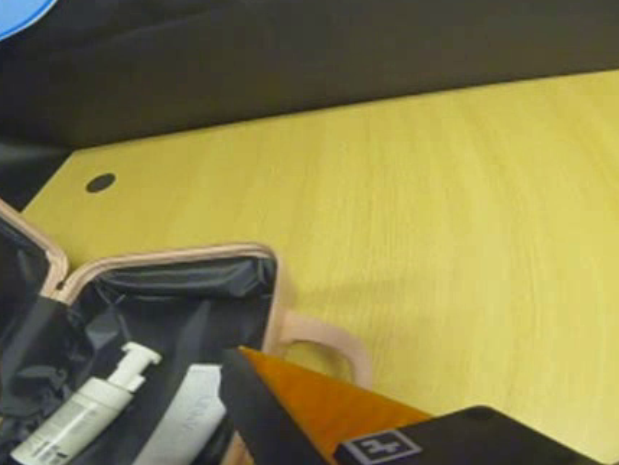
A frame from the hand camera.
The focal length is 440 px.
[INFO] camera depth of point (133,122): 62.3 cm
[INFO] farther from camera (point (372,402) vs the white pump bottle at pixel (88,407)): The white pump bottle at pixel (88,407)
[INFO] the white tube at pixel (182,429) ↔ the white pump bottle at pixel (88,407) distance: 8.4 cm
